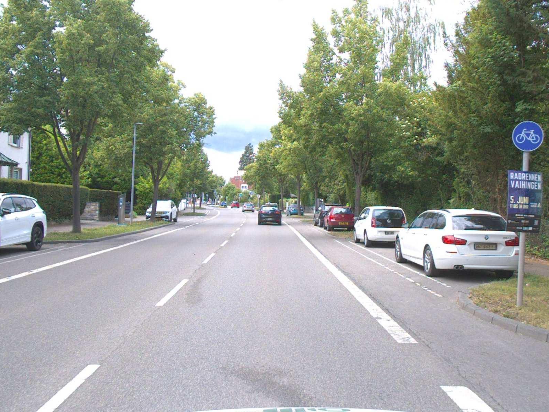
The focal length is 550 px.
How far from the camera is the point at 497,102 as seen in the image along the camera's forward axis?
51.2 ft

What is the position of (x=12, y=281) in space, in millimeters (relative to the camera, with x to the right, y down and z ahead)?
(-5040, 1387, 10685)

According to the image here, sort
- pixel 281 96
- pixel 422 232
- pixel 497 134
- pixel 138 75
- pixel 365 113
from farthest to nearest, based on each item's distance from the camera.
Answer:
pixel 281 96 > pixel 365 113 > pixel 138 75 > pixel 497 134 > pixel 422 232

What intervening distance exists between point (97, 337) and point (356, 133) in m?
19.7

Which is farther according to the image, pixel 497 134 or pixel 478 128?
pixel 497 134

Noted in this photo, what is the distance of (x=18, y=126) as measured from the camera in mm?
19811

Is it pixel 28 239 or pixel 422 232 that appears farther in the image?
pixel 28 239

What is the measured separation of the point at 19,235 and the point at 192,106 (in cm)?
2376

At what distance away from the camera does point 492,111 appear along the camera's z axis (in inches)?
621

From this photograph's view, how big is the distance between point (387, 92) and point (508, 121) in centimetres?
815

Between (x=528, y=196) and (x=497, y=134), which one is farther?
(x=497, y=134)

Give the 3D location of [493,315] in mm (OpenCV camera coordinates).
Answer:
(2961, 1413, 7492)

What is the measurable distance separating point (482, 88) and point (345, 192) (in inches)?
1660

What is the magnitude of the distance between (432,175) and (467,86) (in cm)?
939

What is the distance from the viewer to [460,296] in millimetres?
9452

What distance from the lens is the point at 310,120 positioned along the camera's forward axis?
2579 cm

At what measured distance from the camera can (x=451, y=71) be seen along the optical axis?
59.8 ft

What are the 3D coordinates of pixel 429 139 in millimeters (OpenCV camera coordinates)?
(6258, -2559, 22254)

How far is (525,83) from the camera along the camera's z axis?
1607cm

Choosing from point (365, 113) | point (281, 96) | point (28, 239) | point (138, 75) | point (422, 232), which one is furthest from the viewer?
point (281, 96)

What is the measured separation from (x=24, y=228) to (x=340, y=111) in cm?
1544

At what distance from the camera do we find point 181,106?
121ft

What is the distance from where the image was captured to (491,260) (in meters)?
11.3
